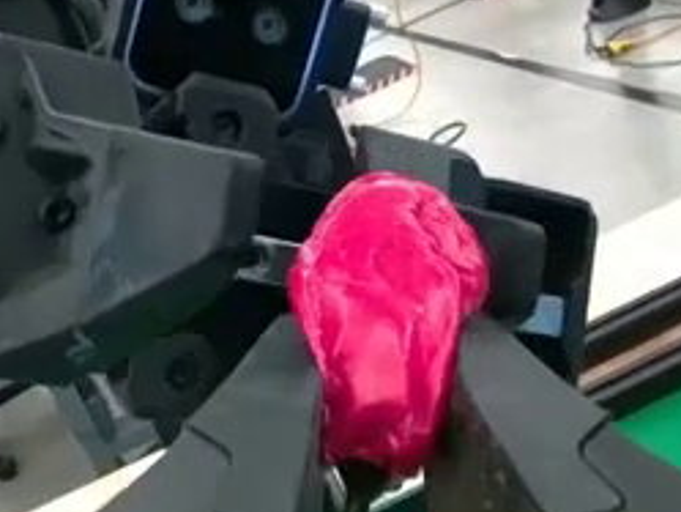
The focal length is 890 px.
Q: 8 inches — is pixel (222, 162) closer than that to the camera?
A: Yes.
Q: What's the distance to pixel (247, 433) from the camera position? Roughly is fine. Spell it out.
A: Three inches.
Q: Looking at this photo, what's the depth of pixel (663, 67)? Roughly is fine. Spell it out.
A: One hundred thirty-two inches.
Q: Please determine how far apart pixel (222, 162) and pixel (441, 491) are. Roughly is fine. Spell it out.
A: Two inches.
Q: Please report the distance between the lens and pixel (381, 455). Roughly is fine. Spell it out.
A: Four inches.
